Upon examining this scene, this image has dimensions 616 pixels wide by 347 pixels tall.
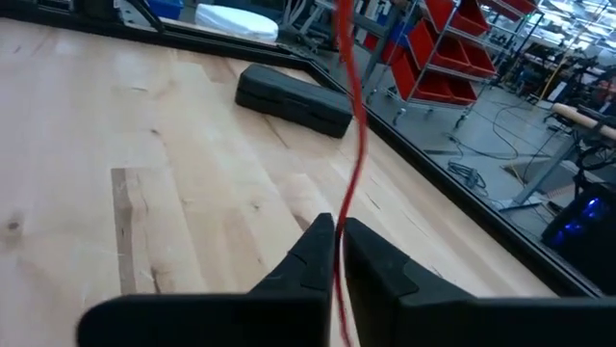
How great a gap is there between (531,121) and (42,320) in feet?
17.120

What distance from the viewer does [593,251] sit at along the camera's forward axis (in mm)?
1824

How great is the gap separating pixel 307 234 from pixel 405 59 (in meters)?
3.239

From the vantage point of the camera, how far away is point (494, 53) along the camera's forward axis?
324.8 centimetres

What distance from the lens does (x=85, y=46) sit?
407mm

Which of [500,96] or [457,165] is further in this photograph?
[500,96]

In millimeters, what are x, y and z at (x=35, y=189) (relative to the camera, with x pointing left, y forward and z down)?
(183, 206, 9)

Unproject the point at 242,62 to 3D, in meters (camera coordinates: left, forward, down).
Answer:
(0.123, 0.568, -0.207)

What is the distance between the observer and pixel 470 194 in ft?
1.243

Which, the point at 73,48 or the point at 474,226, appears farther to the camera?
the point at 73,48

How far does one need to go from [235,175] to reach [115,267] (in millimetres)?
129

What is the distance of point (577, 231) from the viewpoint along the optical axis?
1.894 m

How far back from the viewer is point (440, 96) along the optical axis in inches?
123.26

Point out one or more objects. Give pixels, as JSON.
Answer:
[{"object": "red cord", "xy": [360, 133]}]

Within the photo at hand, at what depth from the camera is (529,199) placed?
2521 millimetres

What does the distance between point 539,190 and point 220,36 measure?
116.53 inches

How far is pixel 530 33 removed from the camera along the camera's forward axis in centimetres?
407.2

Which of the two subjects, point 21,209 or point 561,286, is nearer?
point 21,209
